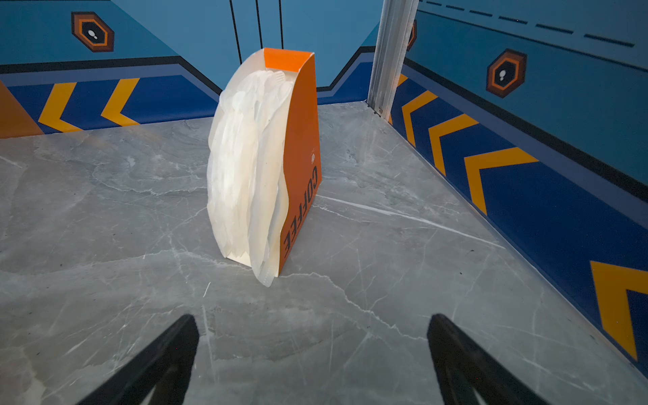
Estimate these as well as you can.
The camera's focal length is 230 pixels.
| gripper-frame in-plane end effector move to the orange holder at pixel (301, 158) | Left by 10 mm, then up by 26 mm. |
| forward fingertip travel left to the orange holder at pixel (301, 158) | 127 mm. |
